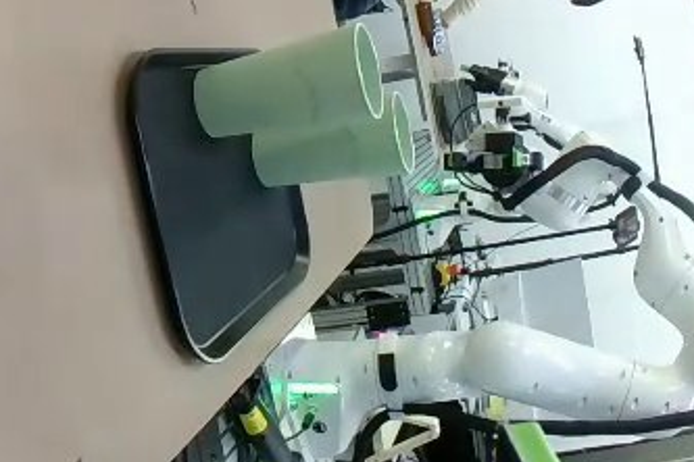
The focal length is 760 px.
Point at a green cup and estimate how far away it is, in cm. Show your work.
Location: (321, 80)
Endpoints: (195, 96), (379, 68)
Apparent size = √((379 - 195)² + (96 - 68)²) = 186 px
True size ≈ 16.4 cm
Depth = focal length × true size / apparent size = 760 × 16.4 / 186 = 67.0 cm
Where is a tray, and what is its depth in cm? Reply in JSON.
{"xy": [228, 236], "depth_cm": 70.0}
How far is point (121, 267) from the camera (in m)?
0.520
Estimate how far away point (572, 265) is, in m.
2.744
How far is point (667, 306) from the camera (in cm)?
108.4
